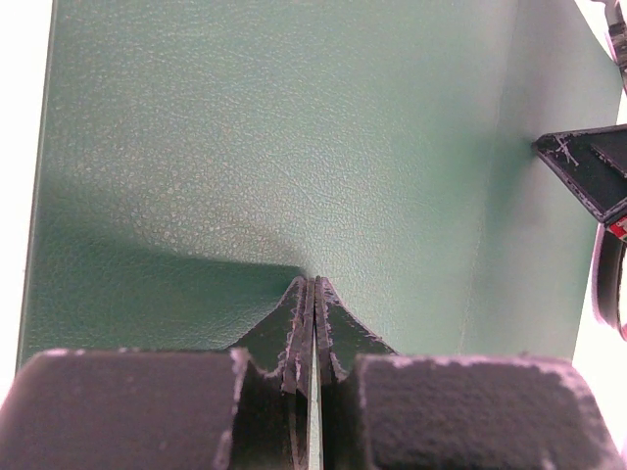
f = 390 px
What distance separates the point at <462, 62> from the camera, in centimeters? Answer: 20.2 cm.
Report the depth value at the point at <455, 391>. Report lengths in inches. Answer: 1.3 in.
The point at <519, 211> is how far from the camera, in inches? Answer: 10.4 in.
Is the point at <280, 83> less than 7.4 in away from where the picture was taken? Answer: Yes.
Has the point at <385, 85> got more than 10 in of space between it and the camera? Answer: No.
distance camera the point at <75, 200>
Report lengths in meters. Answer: 0.102 m.
